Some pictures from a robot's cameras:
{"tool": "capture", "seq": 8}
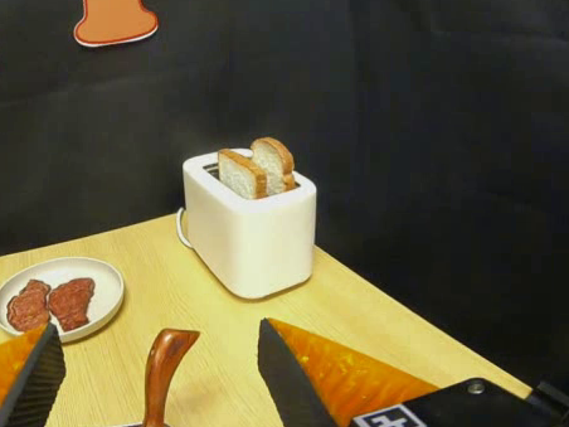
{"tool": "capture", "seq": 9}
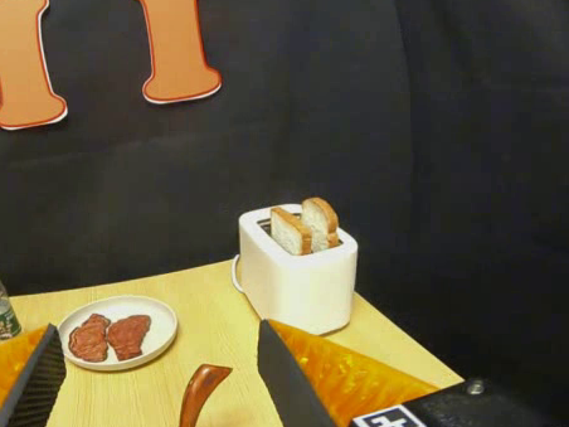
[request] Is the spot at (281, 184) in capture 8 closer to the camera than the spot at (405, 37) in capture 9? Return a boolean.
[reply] True
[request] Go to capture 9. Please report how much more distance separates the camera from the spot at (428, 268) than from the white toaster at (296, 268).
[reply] 44.9 centimetres.
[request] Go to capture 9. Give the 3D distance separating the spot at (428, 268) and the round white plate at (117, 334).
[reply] 71.9 centimetres.
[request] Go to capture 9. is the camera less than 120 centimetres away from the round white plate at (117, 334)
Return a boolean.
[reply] True
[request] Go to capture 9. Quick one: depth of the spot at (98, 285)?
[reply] 77.4 centimetres.
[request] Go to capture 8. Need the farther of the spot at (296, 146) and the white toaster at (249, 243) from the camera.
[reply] The spot at (296, 146).
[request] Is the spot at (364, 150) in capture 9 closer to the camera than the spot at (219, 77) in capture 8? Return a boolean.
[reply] False
